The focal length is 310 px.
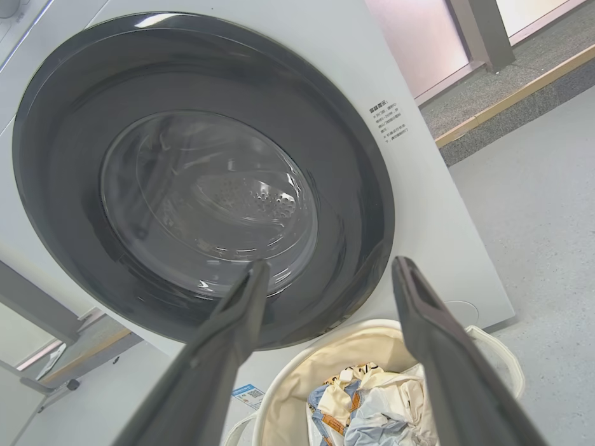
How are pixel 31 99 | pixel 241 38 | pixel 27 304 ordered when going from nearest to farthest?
pixel 241 38, pixel 31 99, pixel 27 304

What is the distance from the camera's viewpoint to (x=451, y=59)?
119.7 centimetres

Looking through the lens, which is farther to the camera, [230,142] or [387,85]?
[230,142]

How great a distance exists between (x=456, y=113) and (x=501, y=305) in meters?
0.766

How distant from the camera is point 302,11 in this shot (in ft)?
1.029

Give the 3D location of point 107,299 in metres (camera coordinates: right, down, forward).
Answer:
(-0.288, 0.117, 0.502)

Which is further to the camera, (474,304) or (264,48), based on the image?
(474,304)

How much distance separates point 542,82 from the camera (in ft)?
2.893

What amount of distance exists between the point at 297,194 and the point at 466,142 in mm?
824

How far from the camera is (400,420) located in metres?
0.404

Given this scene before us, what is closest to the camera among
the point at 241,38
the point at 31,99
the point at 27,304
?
the point at 241,38

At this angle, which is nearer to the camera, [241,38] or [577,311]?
[241,38]

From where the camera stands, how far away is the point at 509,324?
0.551 metres

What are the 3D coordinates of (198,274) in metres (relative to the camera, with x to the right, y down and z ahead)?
(-0.165, 0.086, 0.545)

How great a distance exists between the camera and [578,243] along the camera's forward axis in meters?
0.578

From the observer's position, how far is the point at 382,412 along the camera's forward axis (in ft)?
1.377

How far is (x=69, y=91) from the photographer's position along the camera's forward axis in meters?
0.359

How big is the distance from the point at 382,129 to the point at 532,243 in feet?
1.733

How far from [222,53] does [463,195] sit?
81.9 centimetres

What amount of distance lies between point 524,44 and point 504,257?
0.962 metres

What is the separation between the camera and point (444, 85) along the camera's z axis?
3.912 ft

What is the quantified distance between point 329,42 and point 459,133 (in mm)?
828

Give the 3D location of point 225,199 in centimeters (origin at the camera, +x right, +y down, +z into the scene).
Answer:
(-10.7, -3.5, 48.1)
